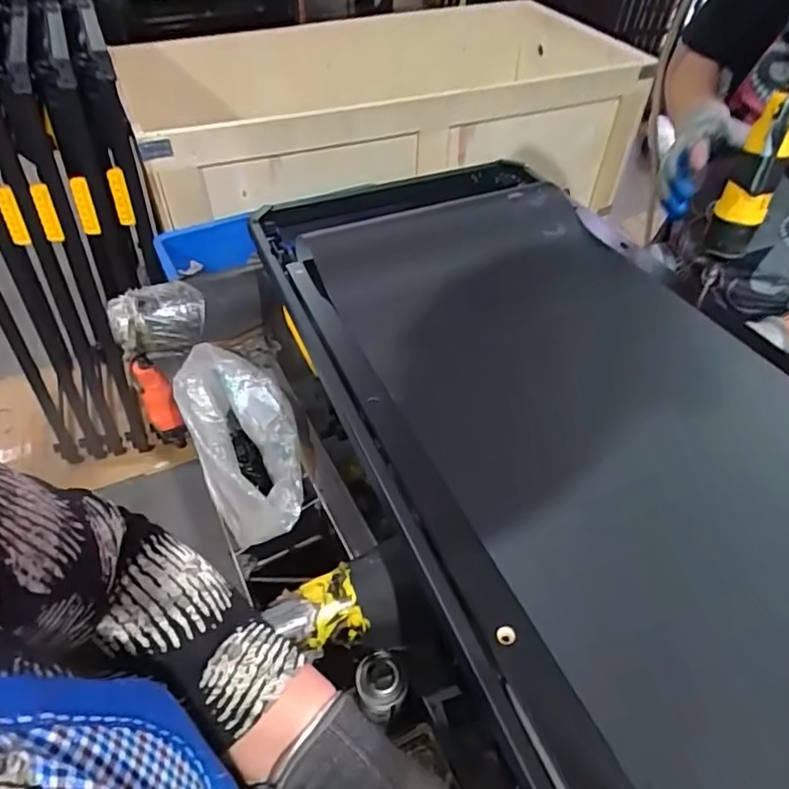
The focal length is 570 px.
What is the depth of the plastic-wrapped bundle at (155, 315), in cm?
84.4
